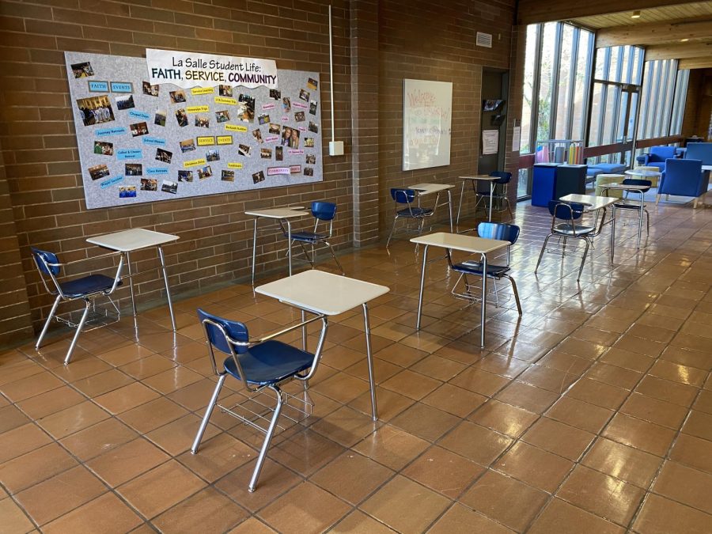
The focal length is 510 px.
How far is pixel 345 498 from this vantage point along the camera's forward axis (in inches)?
83.3

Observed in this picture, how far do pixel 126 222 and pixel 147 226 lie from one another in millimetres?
174

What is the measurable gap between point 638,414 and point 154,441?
8.12 feet

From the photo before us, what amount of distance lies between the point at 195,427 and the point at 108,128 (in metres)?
2.54

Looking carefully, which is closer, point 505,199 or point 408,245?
point 408,245

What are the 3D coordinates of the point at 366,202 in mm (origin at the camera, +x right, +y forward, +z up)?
(131, 6305, 785)

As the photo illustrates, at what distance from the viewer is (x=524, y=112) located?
956 cm

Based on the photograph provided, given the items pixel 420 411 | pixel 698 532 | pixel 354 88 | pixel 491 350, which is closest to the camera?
pixel 698 532

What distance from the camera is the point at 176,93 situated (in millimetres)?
4328

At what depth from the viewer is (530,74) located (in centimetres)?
943

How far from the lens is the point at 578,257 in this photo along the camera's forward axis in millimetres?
5836

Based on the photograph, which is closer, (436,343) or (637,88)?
(436,343)

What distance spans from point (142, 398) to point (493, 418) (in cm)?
194

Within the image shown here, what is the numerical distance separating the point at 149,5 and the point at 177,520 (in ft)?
12.5

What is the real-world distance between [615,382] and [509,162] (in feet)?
20.8

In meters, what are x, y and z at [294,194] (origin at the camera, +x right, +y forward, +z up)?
(-0.65, 5.49, 0.78)

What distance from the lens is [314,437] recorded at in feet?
8.33

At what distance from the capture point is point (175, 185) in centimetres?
446

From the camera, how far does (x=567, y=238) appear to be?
6742mm

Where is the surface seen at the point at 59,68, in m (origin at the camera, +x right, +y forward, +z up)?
(-2.10, 3.64, 1.40)

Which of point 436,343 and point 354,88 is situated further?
point 354,88

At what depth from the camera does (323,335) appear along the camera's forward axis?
7.61ft

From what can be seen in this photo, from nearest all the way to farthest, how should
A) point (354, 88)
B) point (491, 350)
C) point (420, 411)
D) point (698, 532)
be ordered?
point (698, 532) → point (420, 411) → point (491, 350) → point (354, 88)
